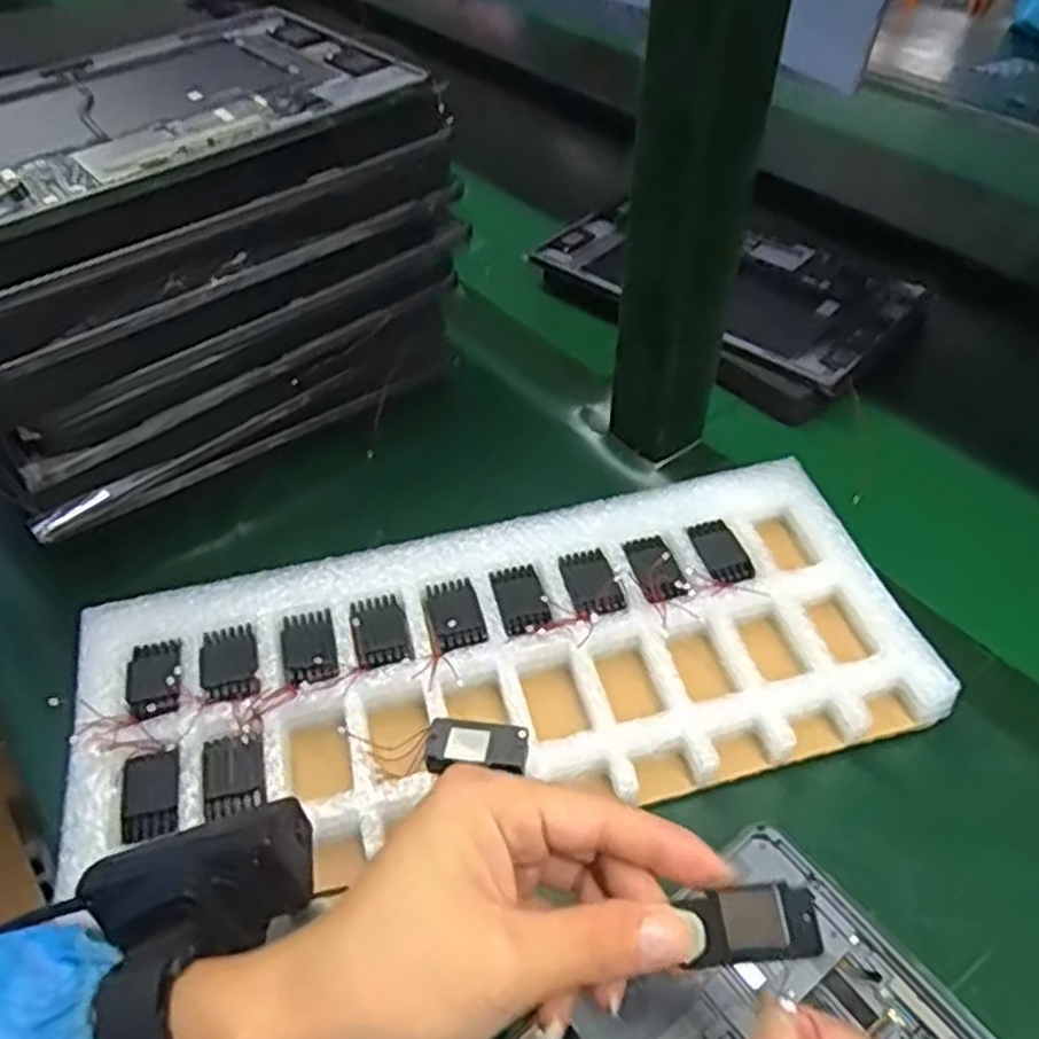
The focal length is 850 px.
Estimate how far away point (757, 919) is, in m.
0.23
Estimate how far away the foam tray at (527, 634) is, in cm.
38.8
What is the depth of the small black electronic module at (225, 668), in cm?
39.1
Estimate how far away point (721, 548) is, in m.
0.42
